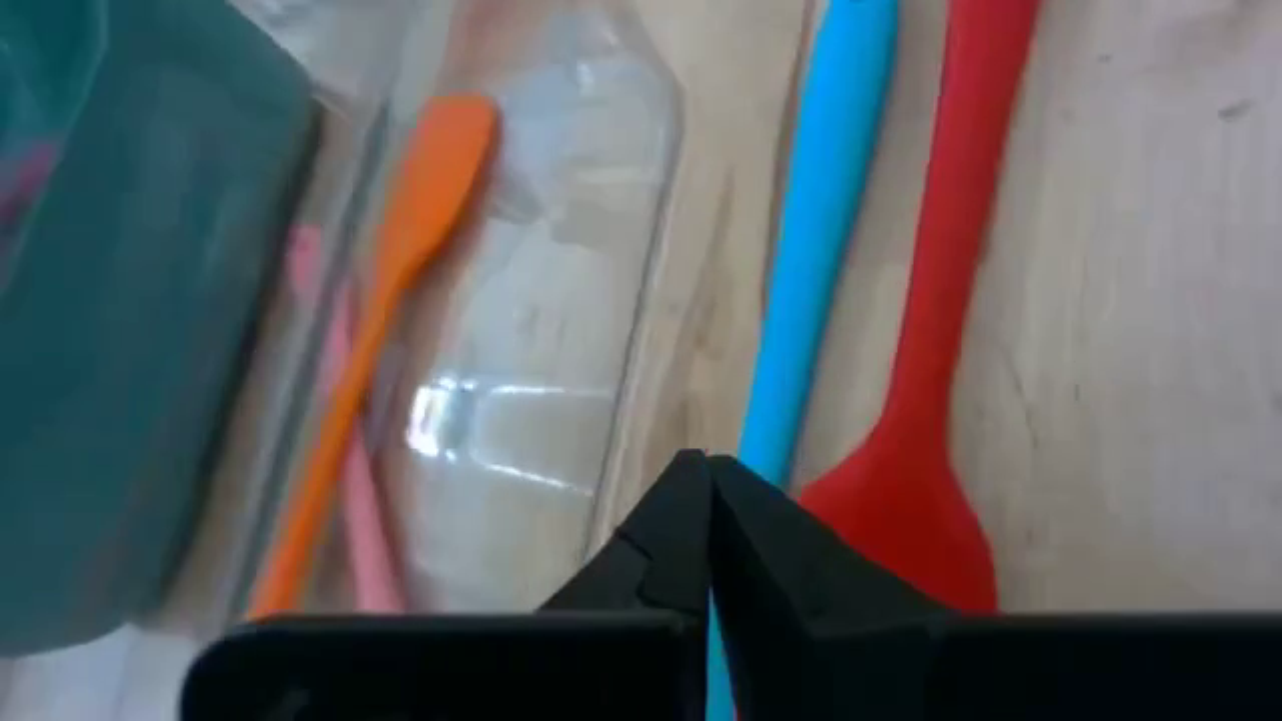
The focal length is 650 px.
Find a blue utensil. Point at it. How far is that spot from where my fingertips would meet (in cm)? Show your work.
Where the fingertips would meet: at (706, 480), depth ~ 11.0 cm
Blue utensil: at (820, 241), depth ~ 13.8 cm
Ahead = object depth - fingertip depth = 13.8 - 11.0 = 2.8 cm
Right of the fingertips ~ 2.7 cm
Down from the fingertips ~ -4.6 cm
Total distance = sqrt(ahead**2 + right**2 + down**2) = sqrt(2.8**2 + 2.7**2 + (-4.6)**2) = 6.0 cm
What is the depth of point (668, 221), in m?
0.166
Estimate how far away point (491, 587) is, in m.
0.164
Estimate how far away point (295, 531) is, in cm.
19.8
